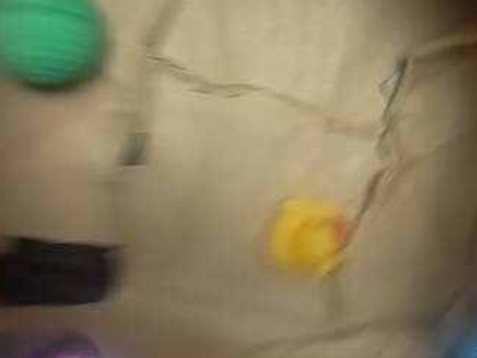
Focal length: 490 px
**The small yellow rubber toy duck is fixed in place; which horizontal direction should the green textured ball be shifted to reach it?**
Right.

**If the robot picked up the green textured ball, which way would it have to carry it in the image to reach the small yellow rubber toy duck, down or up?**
Down.

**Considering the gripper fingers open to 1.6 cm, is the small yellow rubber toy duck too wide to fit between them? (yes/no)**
Yes.

